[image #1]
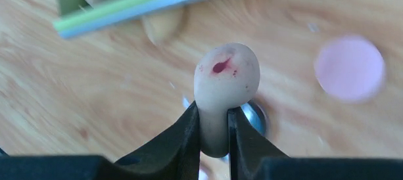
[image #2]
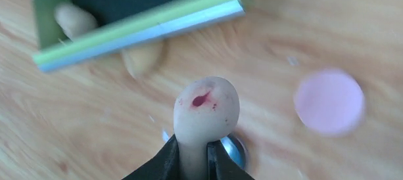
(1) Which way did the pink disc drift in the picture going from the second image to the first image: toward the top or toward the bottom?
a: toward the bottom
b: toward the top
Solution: b
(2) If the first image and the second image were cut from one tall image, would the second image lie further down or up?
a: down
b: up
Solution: b
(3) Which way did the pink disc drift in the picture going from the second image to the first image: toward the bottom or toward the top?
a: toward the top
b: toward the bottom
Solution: a
